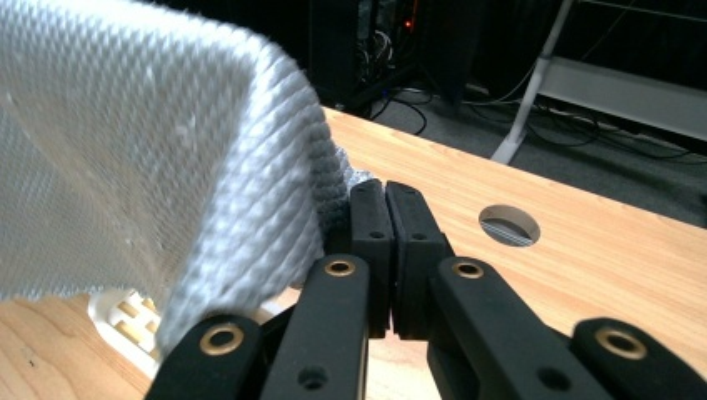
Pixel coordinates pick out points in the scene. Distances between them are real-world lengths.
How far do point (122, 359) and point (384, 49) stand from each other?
5.535 feet

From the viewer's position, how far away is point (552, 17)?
1496 mm

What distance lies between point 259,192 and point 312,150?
0.64 inches

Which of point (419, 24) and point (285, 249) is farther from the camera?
point (419, 24)

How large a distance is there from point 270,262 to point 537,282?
0.812ft

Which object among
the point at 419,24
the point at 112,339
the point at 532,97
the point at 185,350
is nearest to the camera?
the point at 185,350

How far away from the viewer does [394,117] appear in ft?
5.527

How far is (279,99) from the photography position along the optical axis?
7.1cm

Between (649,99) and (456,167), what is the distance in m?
1.242

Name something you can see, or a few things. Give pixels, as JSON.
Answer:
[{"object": "cloth", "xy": [165, 237]}]

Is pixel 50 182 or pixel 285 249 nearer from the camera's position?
pixel 285 249

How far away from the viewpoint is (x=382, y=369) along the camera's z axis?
21.1 centimetres

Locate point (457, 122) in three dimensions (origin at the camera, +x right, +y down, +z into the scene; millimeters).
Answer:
(482, -356, 1667)

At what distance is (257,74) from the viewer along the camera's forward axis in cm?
7.1

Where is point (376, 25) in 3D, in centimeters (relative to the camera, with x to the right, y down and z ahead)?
(10.6, -80.1, 166.3)

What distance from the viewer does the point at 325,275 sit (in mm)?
68

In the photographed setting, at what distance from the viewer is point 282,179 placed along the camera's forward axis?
0.071m

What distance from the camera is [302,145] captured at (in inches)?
2.92
